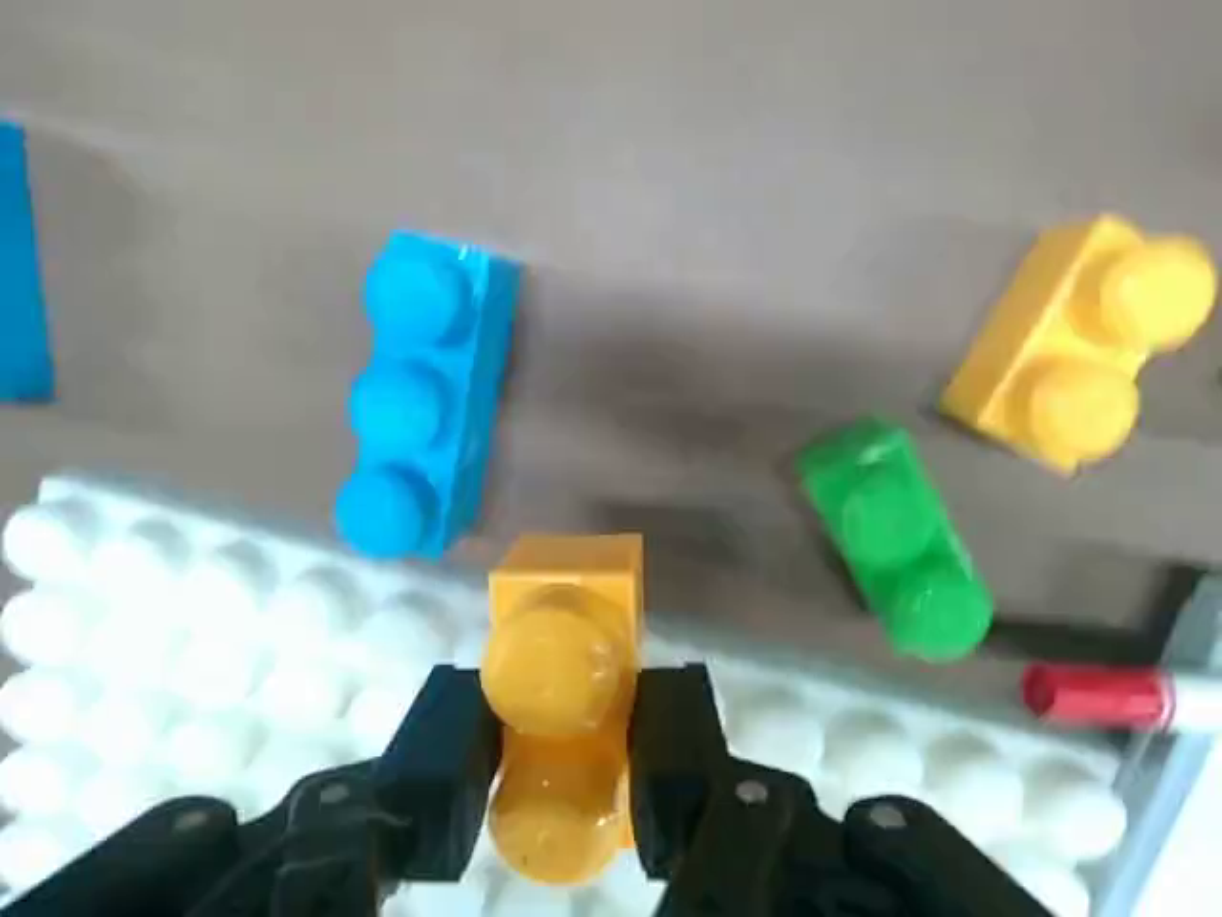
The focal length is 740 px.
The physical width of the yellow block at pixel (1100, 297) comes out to 2 in.
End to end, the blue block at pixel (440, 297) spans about 4 in.
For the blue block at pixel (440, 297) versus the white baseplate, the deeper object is the white baseplate.
